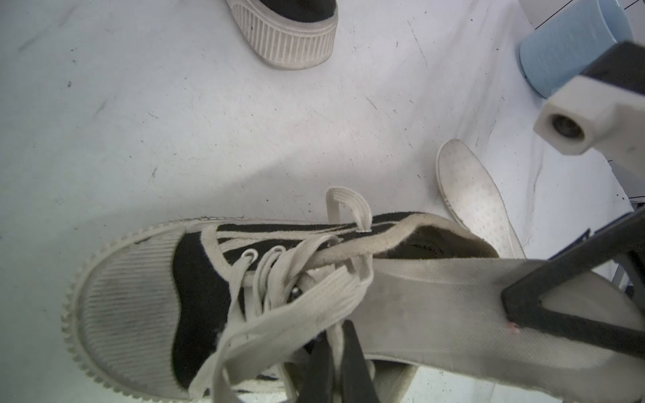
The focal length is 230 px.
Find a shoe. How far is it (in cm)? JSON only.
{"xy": [287, 28], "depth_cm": 16.3}
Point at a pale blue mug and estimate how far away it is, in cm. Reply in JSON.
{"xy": [572, 39], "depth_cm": 28.3}
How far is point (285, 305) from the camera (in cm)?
7.7
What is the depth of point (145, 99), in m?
0.153
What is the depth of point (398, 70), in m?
0.242
